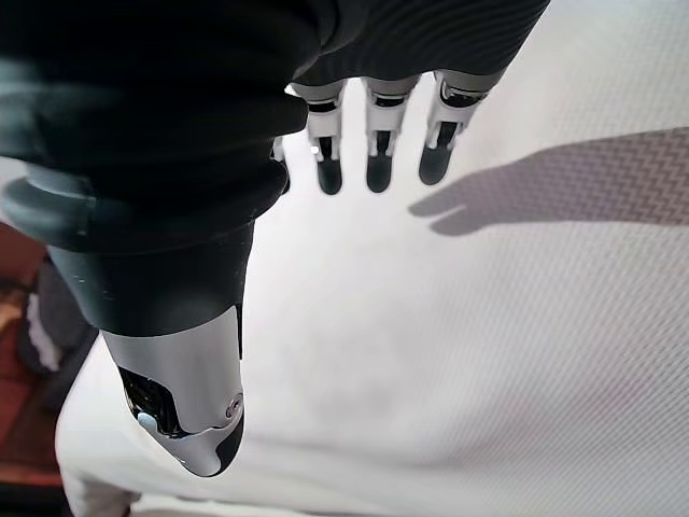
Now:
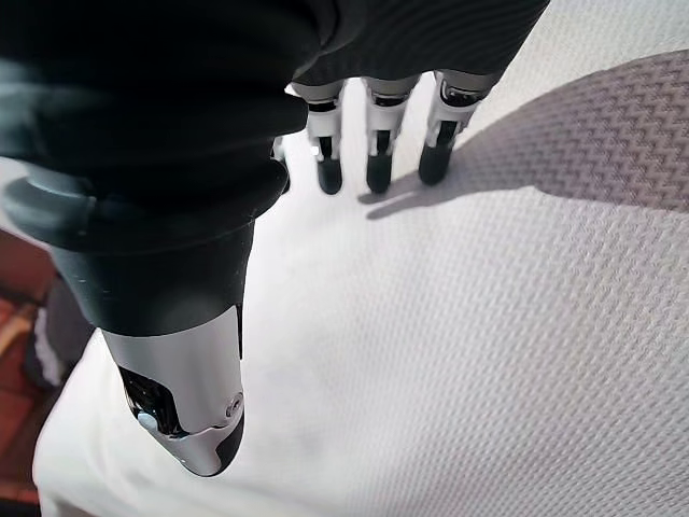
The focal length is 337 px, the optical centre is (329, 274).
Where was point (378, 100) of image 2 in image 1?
on the gripper
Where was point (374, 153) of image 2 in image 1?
on the gripper
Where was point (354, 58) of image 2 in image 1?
on the gripper
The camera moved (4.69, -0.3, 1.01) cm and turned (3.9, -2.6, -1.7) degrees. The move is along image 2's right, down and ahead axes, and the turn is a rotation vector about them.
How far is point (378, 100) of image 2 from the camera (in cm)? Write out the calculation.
Match in image 1: it moves with the camera, so can't triangulate
Depth by eye ≈ 12.0 cm
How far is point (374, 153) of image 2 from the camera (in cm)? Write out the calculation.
Match in image 1: it moves with the camera, so can't triangulate
Depth by eye ≈ 14.5 cm
